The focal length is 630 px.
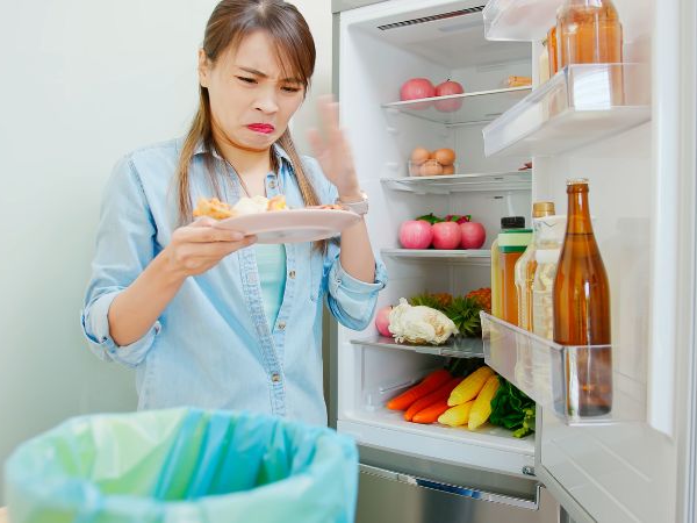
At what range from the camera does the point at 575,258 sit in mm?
819

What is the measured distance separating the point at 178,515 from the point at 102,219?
88 cm

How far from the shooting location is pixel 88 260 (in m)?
1.41

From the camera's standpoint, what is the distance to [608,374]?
0.79m

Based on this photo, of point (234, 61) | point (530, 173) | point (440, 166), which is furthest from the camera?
point (440, 166)

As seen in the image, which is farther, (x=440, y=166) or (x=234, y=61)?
(x=440, y=166)

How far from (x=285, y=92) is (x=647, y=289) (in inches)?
27.3

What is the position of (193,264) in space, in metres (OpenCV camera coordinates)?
(-0.22, 0.00, 0.88)

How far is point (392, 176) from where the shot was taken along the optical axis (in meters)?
1.92

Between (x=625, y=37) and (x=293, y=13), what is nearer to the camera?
(x=625, y=37)

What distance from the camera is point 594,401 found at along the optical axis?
784 millimetres

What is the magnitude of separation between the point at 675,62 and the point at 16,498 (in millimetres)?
736

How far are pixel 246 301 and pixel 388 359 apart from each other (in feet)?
2.89

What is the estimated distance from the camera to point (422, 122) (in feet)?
6.67

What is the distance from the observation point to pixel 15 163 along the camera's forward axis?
4.17 ft

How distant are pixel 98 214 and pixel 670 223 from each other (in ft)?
3.87

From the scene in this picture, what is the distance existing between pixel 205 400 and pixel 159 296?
0.27m

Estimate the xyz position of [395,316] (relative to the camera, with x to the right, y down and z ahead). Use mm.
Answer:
(133, 155, 1759)

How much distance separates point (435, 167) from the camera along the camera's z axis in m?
1.87

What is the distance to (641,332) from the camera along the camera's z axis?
79 centimetres

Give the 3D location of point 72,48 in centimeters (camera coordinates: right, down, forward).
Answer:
(-58, -45, 136)

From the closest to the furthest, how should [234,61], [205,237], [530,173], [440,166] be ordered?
[205,237] → [234,61] → [530,173] → [440,166]

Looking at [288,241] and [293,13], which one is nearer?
[288,241]
